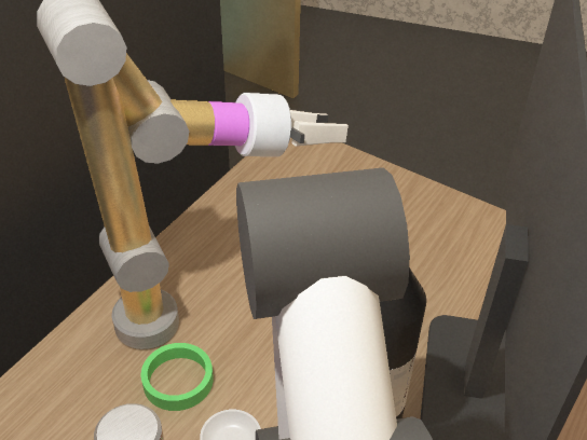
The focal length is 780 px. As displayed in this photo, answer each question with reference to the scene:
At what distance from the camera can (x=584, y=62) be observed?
2.427 ft

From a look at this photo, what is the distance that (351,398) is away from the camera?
56.6 centimetres

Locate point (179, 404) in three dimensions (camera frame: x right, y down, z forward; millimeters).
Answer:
(-147, 239, 1014)

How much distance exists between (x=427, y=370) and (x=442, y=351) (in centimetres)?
4.2

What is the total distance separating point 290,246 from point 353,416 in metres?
0.13

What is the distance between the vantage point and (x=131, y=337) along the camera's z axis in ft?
3.52

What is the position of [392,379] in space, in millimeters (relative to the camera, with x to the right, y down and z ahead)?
(115, 185, 900)

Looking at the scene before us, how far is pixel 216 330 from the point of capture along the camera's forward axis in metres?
1.12

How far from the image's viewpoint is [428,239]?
1.26 metres

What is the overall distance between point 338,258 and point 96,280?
36.84 inches

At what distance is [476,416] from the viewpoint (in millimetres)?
1007

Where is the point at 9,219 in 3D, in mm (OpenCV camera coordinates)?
(-416, 0, 1177)

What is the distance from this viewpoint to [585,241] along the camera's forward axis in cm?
60.8

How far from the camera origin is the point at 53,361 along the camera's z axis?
3.536 ft

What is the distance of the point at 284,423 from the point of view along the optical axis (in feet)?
2.28
